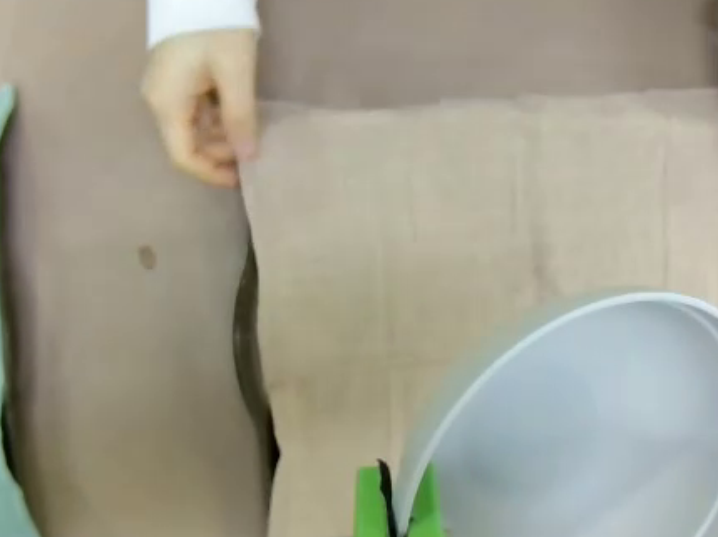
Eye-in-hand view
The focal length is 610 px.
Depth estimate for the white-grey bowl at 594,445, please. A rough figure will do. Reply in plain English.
The camera sees the white-grey bowl at 594,445 at a depth of 162 mm.
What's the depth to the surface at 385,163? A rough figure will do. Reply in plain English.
In this image, the depth of the surface at 385,163 is roughly 384 mm.
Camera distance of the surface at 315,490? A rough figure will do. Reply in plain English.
The distance between the camera and the surface at 315,490 comes out to 377 mm.
